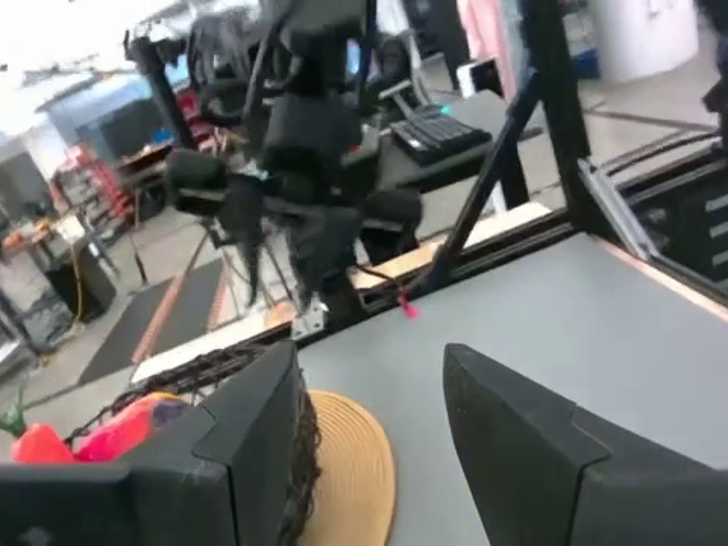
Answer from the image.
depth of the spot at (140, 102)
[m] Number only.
4.5
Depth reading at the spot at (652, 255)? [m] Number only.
0.6
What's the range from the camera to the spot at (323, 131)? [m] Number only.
0.4
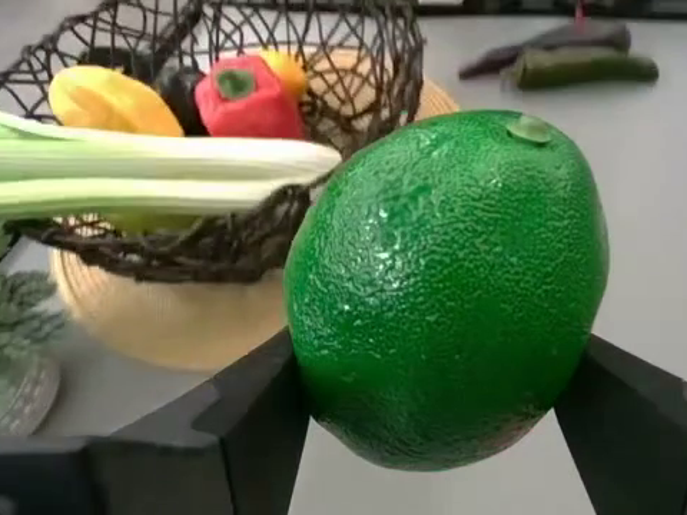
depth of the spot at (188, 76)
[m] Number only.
0.4
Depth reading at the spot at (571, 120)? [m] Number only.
0.4
